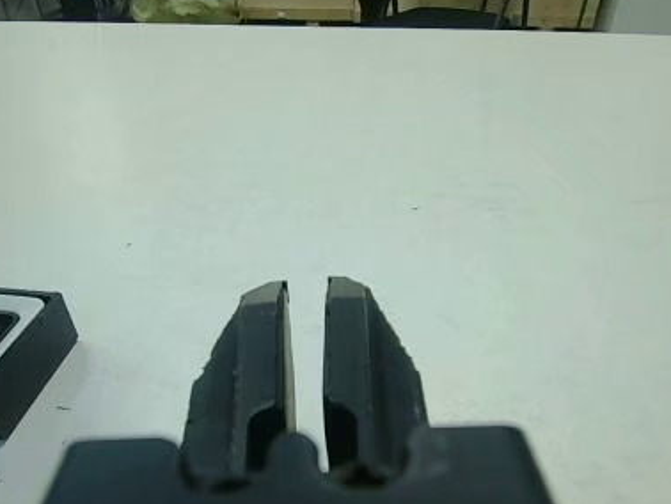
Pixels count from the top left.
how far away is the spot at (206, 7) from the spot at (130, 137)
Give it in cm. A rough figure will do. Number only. 230
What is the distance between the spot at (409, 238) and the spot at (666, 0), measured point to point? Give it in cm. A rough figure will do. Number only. 260
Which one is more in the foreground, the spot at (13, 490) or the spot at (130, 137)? spot at (13, 490)
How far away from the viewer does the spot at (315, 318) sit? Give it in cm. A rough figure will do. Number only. 20
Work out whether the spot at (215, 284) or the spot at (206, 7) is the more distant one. spot at (206, 7)
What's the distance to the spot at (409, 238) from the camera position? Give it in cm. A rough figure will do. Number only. 25
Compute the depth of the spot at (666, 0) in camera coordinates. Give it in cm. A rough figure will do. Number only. 229
